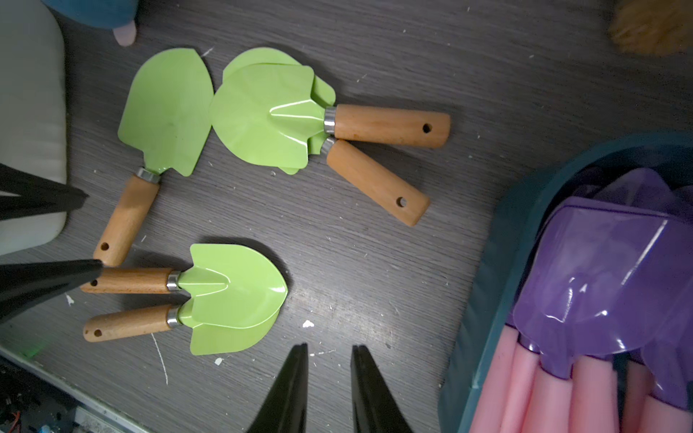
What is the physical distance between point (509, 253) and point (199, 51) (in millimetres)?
276

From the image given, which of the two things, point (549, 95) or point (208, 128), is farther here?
point (208, 128)

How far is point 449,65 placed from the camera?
17.6 cm

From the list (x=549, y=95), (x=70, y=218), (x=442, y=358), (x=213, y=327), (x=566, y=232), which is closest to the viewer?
(x=566, y=232)

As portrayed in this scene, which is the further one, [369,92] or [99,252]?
[99,252]

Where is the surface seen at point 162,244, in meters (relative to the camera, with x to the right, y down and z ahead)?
(-0.171, 0.024, 0.243)

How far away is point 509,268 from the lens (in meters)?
0.129

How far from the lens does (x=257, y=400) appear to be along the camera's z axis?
243 millimetres

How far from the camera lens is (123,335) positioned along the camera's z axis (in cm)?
22.8

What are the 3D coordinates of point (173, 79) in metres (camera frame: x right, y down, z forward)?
(-0.140, -0.112, 0.210)

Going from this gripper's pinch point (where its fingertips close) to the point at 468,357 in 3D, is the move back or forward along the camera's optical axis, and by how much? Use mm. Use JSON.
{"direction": "forward", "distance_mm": 59}

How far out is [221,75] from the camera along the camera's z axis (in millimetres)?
211

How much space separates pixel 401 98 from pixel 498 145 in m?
0.078

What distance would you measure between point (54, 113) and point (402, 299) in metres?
0.362

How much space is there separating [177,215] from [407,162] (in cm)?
21.7

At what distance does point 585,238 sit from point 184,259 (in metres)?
0.306

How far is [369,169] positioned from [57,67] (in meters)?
0.310

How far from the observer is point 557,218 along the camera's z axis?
128mm

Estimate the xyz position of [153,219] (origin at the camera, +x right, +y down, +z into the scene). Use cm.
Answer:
(-18.0, 0.2, 24.1)

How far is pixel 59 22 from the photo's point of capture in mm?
234

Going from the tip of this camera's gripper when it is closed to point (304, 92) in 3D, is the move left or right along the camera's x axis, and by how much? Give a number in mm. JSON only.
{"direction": "left", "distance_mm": 23}

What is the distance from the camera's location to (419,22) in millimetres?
177

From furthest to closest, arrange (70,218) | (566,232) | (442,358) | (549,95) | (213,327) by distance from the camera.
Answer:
(70,218), (213,327), (442,358), (549,95), (566,232)

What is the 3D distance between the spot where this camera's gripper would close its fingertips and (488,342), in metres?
0.092

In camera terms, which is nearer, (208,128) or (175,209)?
(208,128)

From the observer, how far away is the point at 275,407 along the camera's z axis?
6.4 centimetres

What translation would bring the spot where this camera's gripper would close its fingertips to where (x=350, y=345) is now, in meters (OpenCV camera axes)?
(0.014, 0.055, 0.122)
